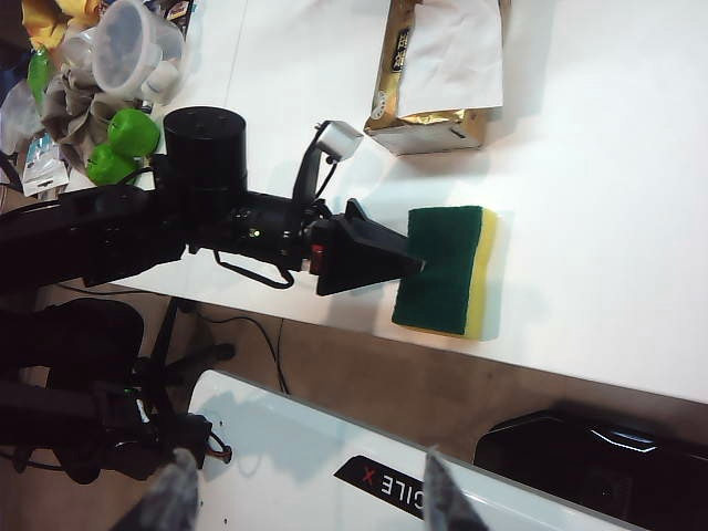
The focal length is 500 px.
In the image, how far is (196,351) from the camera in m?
2.046

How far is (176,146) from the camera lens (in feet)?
1.210

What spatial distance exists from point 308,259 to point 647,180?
0.243 m

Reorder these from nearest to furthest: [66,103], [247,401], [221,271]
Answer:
[247,401] → [221,271] → [66,103]

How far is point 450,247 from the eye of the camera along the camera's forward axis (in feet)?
1.337

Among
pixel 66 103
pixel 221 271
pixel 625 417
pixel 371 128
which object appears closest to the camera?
pixel 371 128

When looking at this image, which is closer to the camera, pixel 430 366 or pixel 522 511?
pixel 522 511

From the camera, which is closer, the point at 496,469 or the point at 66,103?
the point at 66,103

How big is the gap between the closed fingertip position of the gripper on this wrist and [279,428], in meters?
0.473

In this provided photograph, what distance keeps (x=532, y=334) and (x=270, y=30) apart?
569mm

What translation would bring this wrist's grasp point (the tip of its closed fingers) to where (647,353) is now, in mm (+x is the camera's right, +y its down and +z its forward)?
(192, 20, 226)

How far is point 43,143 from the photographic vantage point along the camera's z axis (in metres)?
1.260

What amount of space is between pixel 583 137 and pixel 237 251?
0.933 ft

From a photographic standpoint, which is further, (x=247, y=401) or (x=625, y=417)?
(x=625, y=417)

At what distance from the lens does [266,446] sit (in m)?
0.548

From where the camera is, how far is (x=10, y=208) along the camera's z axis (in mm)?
1224

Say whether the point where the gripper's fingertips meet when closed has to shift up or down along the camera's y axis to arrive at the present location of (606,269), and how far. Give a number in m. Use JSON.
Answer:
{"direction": "up", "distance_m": 0.033}

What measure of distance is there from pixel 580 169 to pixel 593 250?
2.49 inches

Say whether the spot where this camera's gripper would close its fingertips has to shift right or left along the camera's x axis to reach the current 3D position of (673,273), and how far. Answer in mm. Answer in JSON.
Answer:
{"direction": "right", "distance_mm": 208}

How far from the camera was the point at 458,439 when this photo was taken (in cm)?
122.9

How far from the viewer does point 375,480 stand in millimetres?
443

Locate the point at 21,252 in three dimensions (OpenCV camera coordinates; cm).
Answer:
(-24.0, -0.8, 35.8)

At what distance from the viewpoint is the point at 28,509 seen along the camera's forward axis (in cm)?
267.8

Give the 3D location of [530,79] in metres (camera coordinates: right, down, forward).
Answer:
(0.141, -0.153, 0.418)

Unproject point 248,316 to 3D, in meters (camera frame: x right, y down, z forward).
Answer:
(-0.421, 0.200, 1.891)

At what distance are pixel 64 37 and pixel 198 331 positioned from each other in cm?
127.7

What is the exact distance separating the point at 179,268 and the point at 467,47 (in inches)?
20.79
